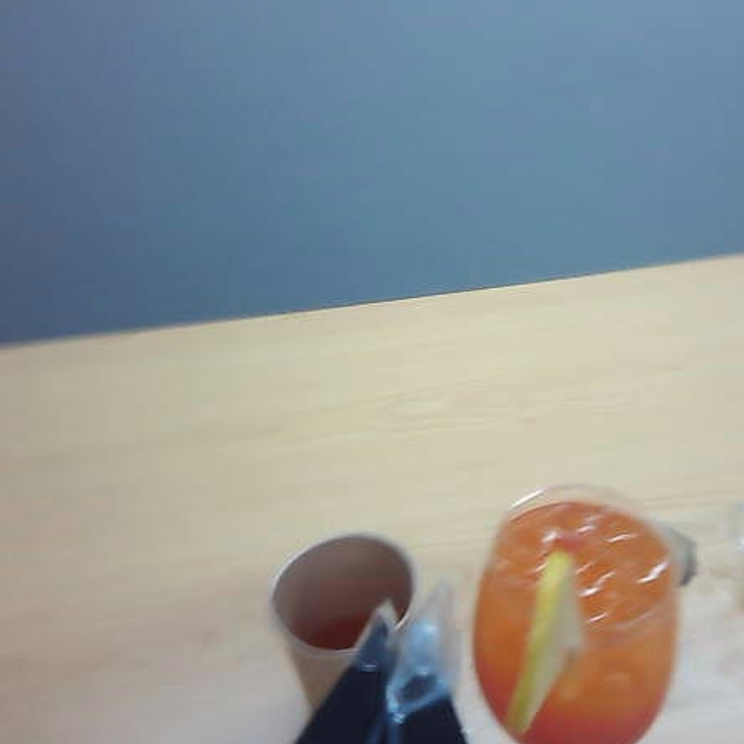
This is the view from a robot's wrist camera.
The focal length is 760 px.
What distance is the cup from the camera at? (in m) Approximately 0.42 m
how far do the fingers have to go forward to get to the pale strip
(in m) Approximately 0.10 m
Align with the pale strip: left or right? Right
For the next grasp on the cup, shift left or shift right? Left
